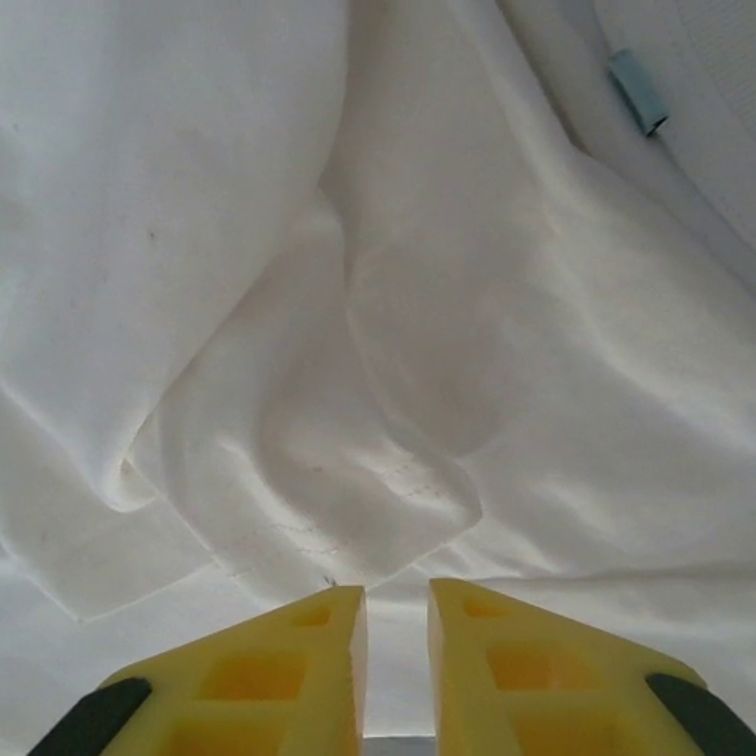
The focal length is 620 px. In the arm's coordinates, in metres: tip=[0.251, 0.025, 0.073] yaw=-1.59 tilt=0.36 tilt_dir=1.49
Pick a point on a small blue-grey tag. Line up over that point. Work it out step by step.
Small blue-grey tag: pixel (638, 92)
Going straight down, the gripper lands at: (484, 428)
Offset right in the image ≈ 0.024 m
Offset up in the image ≈ 0.072 m
Image right, in the arm's axes = (cos(yaw), sin(yaw)) = (cos(-1.59), sin(-1.59)) = (-0.019, -1.000)
Image up, in the arm's axes = (-sin(yaw), cos(yaw)) = (1.000, -0.019)
Move = offset right × image right + offset up × image up = 0.024 × (-0.019, -1.000) + 0.072 × (1.000, -0.019) = (0.072, -0.025) m
Target = tip + move = (0.251, 0.025) + (0.072, -0.025) = (0.323, 0.000) m
Distance to move = √(0.072² + (-0.025)²) = 0.076 m
Lined up already (within 0.02 m)? 0.076 ≥ 0.02, so no
